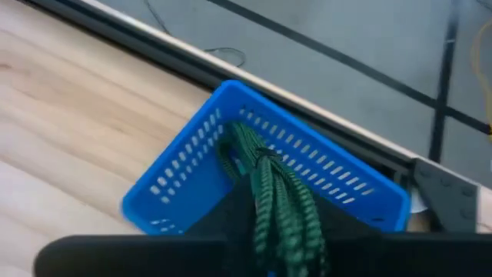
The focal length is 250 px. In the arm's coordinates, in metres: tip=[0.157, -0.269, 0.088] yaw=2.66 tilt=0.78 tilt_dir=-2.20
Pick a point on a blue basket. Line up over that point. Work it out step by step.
Blue basket: pixel (185, 183)
Where the gripper would land: (238, 212)
Offset right in the image ≈ -0.043 m
Offset up in the image ≈ 0.022 m
Image right, in the arm's axes = (cos(yaw), sin(yaw)) = (cos(2.66), sin(2.66)) = (-0.886, 0.463)
Image up, in the arm's axes = (-sin(yaw), cos(yaw)) = (-0.463, -0.886)
Move = offset right × image right + offset up × image up = -0.043 × (-0.886, 0.463) + 0.022 × (-0.463, -0.886) = (0.028, -0.039) m
New position = tip + move = (0.157, -0.269) + (0.028, -0.039) = (0.185, -0.308) m
Distance to move = √(0.028² + (-0.039)²) = 0.048 m
Lined up before moving (within 0.02 m)? 0.048 ≥ 0.02, so no
